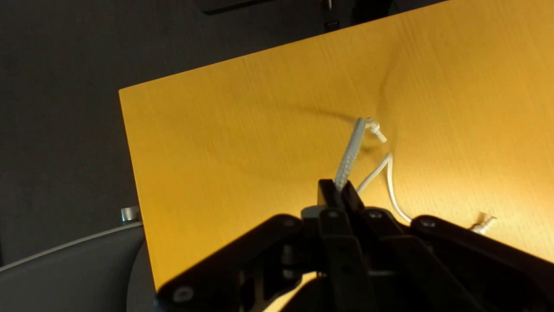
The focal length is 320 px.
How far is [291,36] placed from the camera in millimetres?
1346

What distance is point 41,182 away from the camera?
158.9 cm

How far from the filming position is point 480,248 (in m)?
0.10

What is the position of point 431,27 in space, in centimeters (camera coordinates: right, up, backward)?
(18.8, 15.9, -39.0)

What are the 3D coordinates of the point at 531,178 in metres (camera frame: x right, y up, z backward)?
(0.295, -0.024, -0.372)

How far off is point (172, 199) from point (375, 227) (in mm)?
387

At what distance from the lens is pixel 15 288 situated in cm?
35.1

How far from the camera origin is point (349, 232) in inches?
4.43

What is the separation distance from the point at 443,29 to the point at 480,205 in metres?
0.22

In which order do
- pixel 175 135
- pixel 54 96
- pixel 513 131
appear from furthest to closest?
pixel 54 96
pixel 175 135
pixel 513 131

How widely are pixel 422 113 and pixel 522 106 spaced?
0.360 ft

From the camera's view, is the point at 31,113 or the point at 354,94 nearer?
the point at 354,94

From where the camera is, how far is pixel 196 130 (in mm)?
446

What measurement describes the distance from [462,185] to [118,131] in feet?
4.89

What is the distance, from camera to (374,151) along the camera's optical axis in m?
0.41

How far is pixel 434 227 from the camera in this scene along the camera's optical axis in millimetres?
117

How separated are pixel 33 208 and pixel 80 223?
27.9cm

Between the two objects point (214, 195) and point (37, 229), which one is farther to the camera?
point (37, 229)

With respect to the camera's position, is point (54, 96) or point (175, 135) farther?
point (54, 96)

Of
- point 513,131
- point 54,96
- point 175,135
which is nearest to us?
point 513,131

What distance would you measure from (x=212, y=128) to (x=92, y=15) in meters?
1.48

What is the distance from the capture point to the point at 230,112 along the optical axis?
0.44 metres

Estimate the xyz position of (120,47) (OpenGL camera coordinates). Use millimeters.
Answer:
(-741, 516, -1491)
